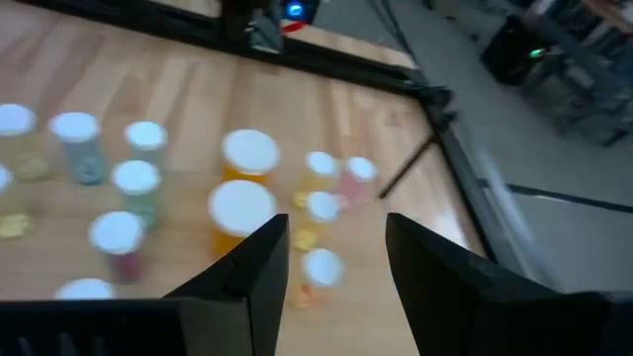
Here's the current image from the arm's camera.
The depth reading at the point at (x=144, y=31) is 499 mm.
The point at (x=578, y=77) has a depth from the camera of 2896 mm.
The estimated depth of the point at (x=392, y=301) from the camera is 289 mm.
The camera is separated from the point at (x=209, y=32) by 524 mm.
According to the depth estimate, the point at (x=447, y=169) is 517 mm from the camera.
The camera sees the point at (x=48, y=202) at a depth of 251 mm.
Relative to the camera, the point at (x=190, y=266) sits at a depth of 254 mm.
